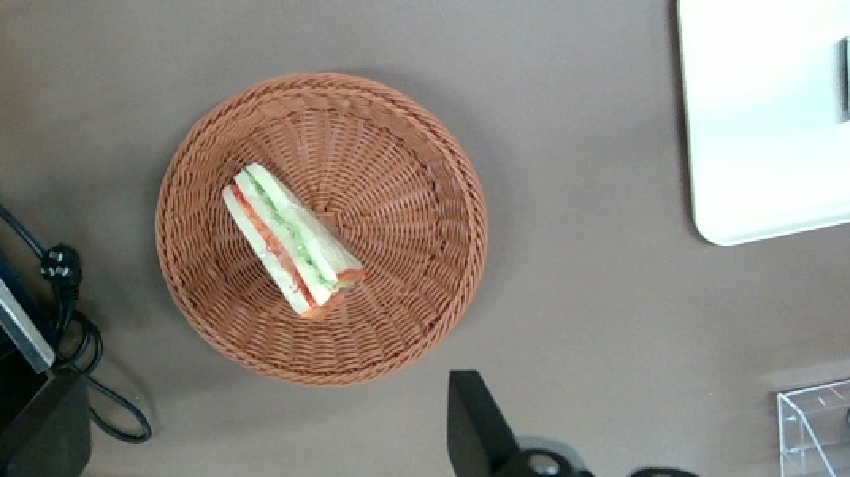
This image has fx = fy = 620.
In image coordinates, the gripper lies on the following side of the basket at pixel x=356, y=149: left.
Vertical direction of the sandwich from the basket at pixel x=356, y=149 in the frame: down
